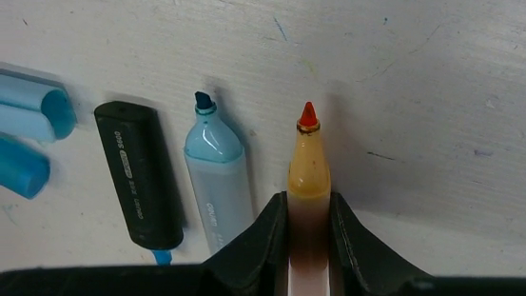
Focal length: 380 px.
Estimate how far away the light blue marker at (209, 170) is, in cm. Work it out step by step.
True size: about 2.3 cm
Edges: (190, 176), (245, 161)
Apparent size = sqrt((245 - 190)^2 + (176 - 161)^2) = 57 px
Depth = focal length * true size / apparent size = 380 * 2.3 / 57 = 15.3 cm
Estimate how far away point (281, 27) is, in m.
0.113
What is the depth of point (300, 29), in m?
0.112
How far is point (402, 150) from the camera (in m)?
0.128
